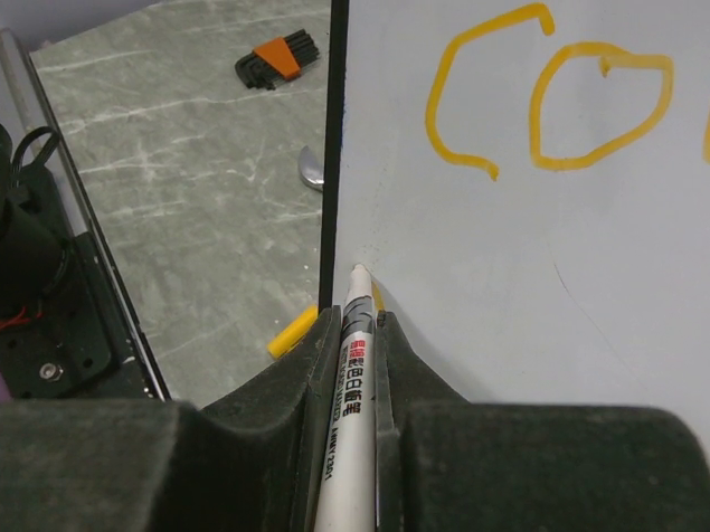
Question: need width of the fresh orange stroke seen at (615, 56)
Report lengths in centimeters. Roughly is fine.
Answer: 4

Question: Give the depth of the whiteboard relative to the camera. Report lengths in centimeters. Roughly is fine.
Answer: 17

